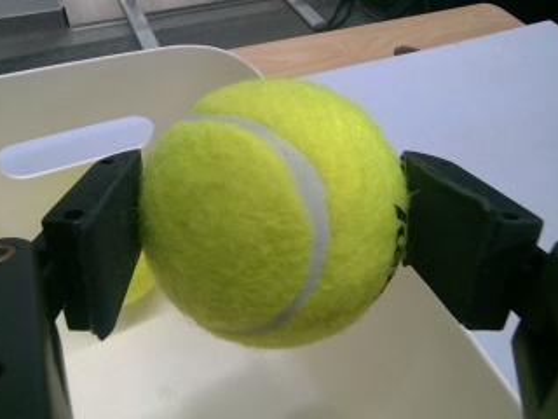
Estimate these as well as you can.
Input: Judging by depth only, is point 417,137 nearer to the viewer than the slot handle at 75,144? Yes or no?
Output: No.
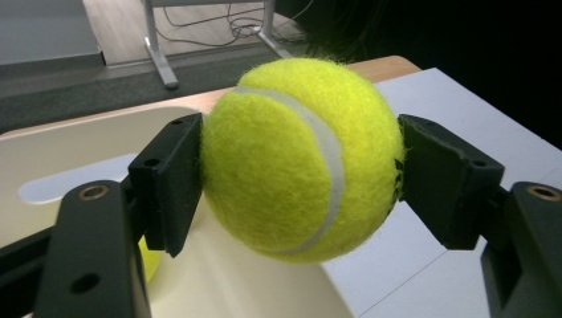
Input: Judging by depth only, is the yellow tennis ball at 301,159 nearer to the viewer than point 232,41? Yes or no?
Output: Yes.
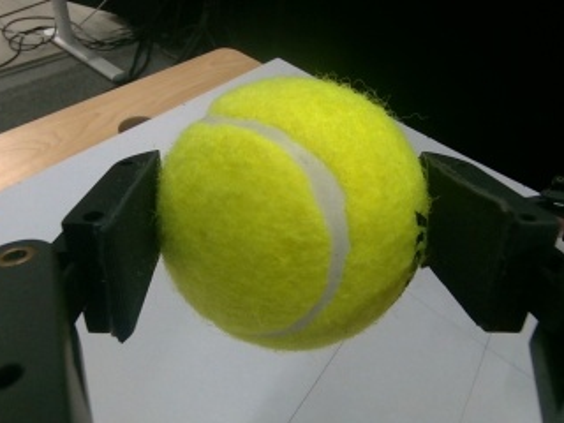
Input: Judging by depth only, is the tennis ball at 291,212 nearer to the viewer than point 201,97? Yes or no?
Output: Yes.
